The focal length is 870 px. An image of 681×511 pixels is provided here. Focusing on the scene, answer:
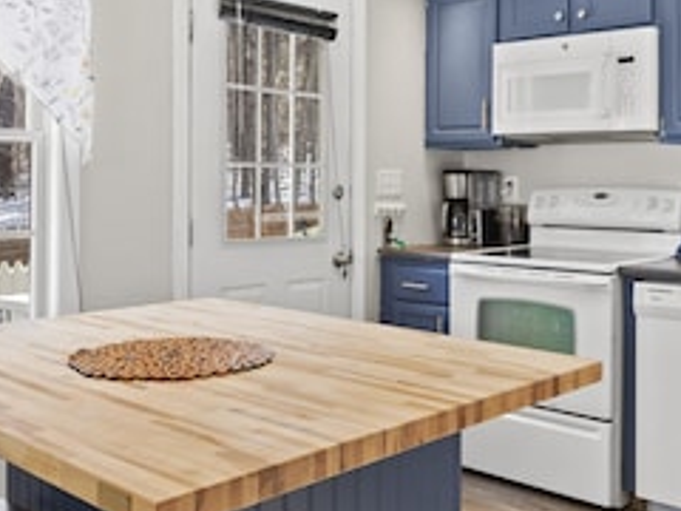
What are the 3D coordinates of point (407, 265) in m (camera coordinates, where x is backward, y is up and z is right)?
(-3.91, -0.04, 0.31)

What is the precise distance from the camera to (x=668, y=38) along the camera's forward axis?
326cm

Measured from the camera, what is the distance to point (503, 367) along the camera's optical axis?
155 centimetres

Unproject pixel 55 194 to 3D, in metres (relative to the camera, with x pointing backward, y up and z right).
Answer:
(-3.02, 0.21, -0.93)

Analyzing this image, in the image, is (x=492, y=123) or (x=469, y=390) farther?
(x=492, y=123)

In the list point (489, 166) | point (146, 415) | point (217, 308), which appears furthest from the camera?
point (489, 166)

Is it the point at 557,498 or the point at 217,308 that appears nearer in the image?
the point at 217,308

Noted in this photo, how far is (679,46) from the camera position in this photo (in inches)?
127

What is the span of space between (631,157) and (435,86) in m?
1.00

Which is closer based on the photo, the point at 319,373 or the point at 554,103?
the point at 319,373

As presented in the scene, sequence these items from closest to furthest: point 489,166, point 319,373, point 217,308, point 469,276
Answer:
point 319,373 → point 217,308 → point 469,276 → point 489,166

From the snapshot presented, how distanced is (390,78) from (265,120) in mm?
766

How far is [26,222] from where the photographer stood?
3.03m

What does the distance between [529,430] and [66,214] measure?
6.12 feet

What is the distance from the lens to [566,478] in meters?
3.30

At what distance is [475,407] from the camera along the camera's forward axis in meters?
1.33

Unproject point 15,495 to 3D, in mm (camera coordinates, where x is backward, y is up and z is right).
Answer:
(-1994, -500, -674)

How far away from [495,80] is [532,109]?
9.8 inches

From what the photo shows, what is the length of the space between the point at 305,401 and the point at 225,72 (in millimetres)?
2257

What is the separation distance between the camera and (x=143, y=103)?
125 inches

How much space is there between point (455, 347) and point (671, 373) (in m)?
1.57

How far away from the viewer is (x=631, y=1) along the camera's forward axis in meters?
3.34

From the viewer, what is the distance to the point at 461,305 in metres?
3.63
